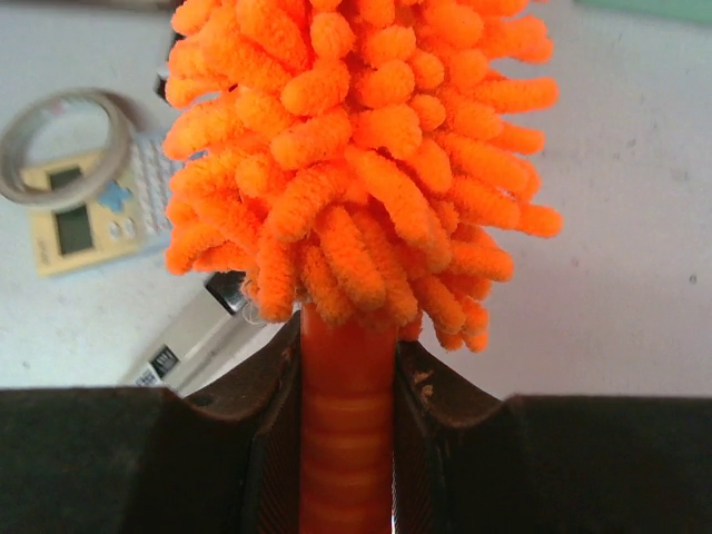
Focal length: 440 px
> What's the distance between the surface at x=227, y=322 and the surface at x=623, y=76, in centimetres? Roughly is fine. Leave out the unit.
32
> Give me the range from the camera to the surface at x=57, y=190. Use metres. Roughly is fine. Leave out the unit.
0.28
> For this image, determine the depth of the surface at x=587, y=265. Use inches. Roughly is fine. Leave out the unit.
11
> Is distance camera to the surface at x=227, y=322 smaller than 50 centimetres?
Yes.
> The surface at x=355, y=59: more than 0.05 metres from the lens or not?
Yes.
